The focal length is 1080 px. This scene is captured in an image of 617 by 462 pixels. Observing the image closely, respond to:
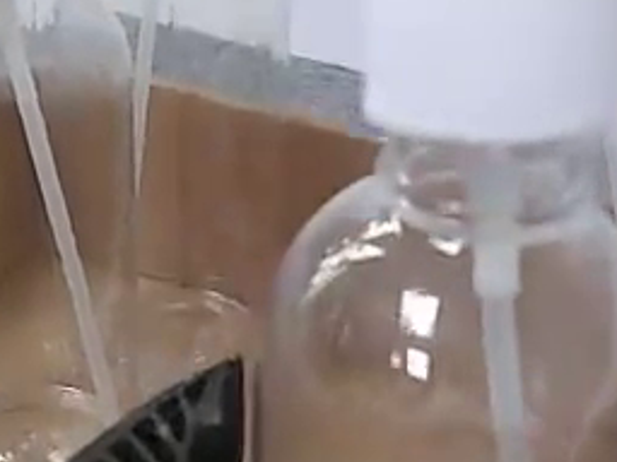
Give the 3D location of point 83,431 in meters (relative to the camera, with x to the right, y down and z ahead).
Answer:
(-0.043, 0.038, 0.213)

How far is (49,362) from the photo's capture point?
229 millimetres

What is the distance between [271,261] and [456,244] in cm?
13.5

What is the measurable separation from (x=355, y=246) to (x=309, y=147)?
11.3 cm

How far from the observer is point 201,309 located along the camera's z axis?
0.775ft

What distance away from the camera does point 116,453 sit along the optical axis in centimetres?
11.4

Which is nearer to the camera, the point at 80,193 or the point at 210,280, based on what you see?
the point at 80,193

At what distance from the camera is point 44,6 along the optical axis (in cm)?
16.7

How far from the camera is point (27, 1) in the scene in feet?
0.537

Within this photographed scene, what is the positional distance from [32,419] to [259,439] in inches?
4.12

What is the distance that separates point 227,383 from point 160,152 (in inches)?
4.12

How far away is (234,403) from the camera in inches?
4.77

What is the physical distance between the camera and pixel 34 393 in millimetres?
221

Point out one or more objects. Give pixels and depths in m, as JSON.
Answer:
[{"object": "bottle", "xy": [459, 395], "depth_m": 0.112}]

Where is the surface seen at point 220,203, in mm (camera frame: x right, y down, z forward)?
(-18, -6, 229)

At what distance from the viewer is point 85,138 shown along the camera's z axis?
0.611 feet

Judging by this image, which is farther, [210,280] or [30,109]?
[210,280]
